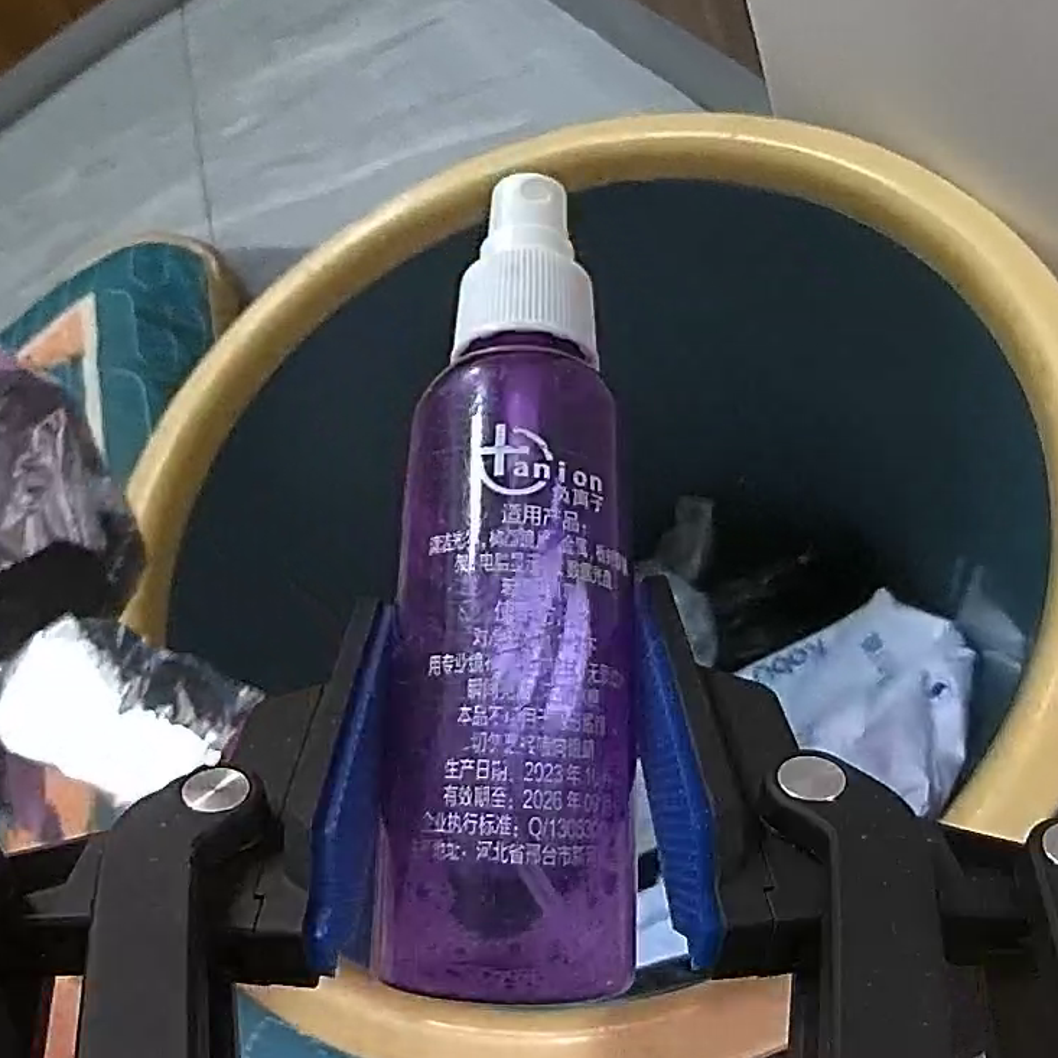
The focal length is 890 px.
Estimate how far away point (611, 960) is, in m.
0.095
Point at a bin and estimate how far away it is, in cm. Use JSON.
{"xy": [832, 339], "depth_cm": 26.5}
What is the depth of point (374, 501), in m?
0.310
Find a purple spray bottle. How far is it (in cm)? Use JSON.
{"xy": [511, 751], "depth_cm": 9.9}
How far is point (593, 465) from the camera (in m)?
0.120
